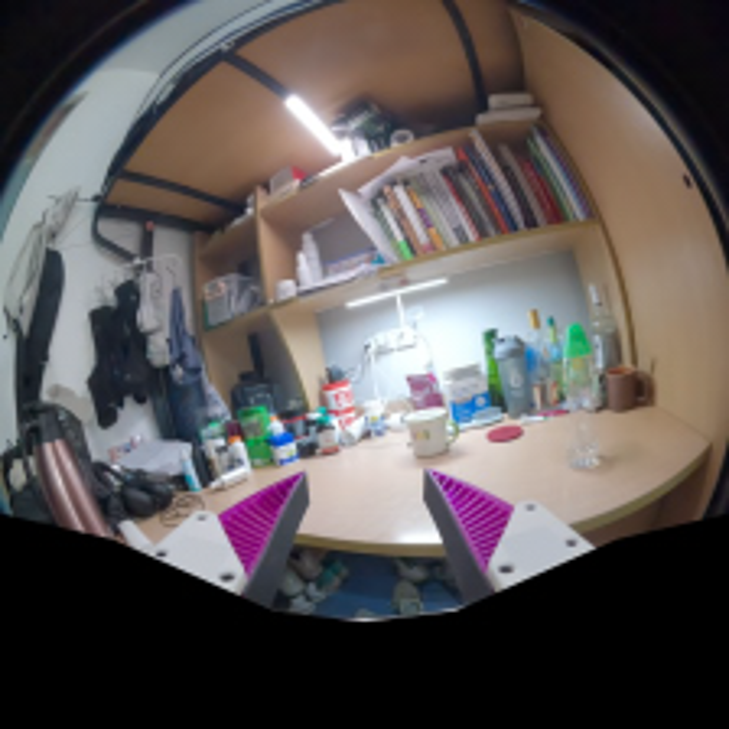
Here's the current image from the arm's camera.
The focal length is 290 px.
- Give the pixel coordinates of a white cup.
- (427, 431)
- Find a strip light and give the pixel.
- (317, 125)
